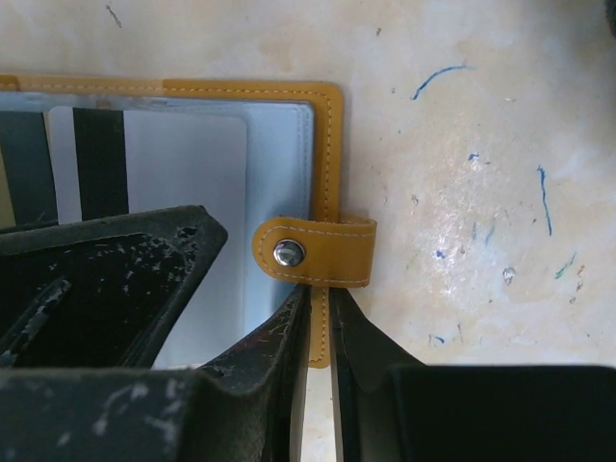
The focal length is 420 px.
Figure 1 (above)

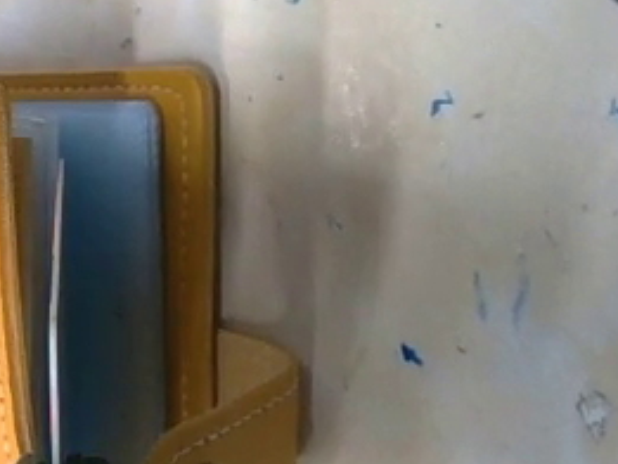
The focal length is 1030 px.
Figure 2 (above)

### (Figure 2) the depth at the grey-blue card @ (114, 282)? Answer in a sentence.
The depth is 16.2 cm.

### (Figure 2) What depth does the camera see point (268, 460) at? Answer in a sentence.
I'd estimate 15.6 cm.

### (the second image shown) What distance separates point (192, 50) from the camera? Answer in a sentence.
I'd say 16.6 cm.

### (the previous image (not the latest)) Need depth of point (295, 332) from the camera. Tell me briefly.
Looks like 10.9 cm.

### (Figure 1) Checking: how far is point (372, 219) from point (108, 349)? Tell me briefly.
Looks like 8.9 cm.

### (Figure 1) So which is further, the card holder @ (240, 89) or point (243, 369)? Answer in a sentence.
The card holder @ (240, 89) is further away.

